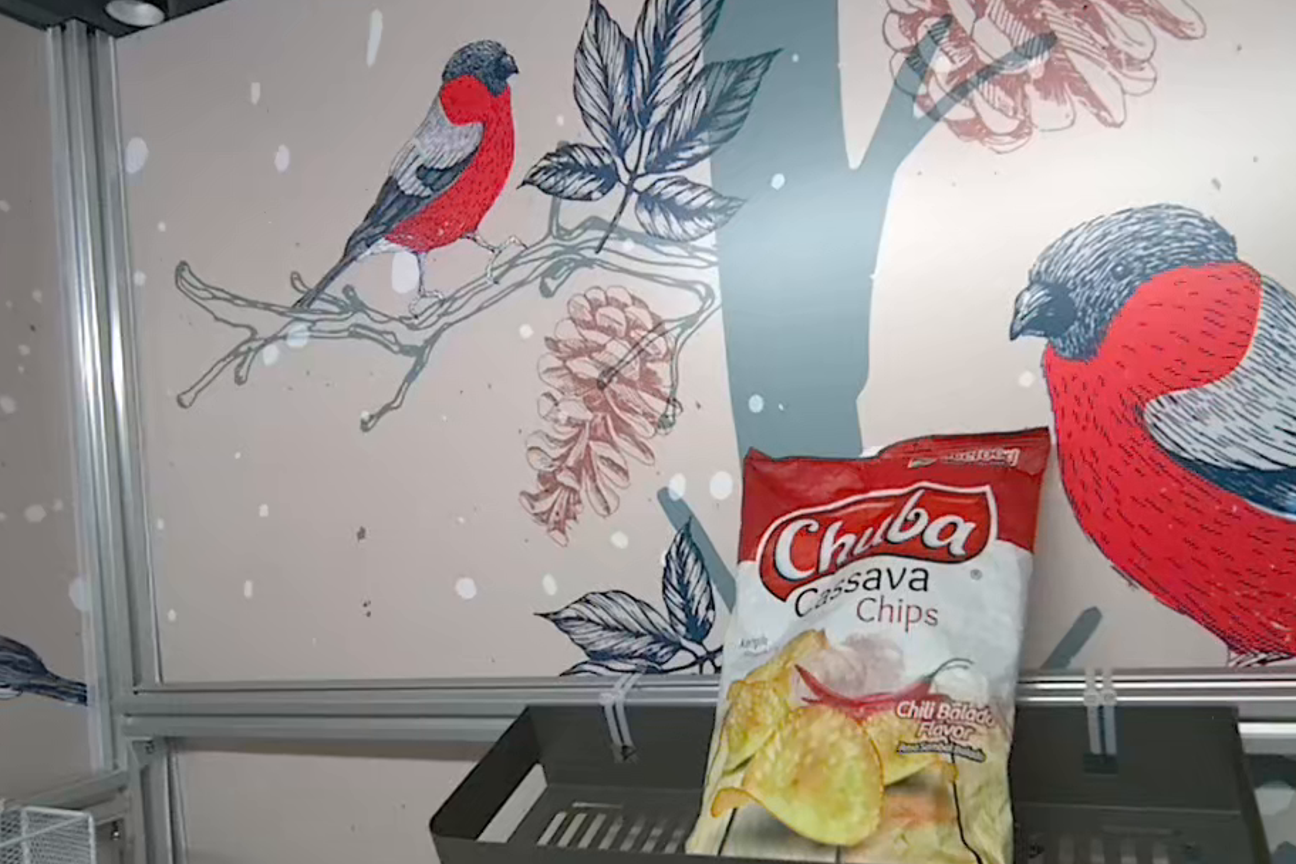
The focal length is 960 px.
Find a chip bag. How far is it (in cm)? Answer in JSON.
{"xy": [886, 552], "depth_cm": 51.3}
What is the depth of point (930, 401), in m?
0.580
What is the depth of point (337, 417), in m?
0.740
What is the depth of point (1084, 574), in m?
0.552
